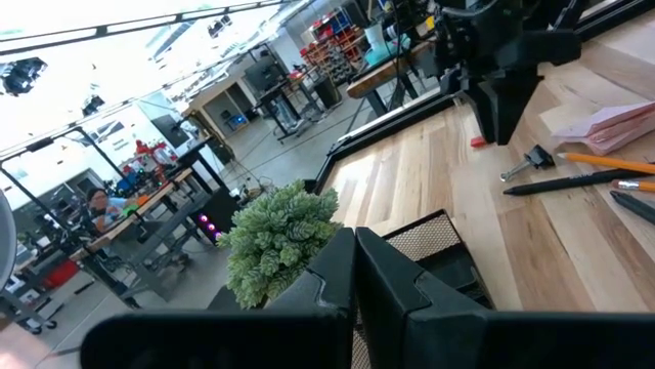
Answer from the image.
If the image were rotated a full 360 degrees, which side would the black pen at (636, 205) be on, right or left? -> Right
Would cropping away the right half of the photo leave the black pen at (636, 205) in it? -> No
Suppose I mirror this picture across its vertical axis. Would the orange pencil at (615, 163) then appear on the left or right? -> Left
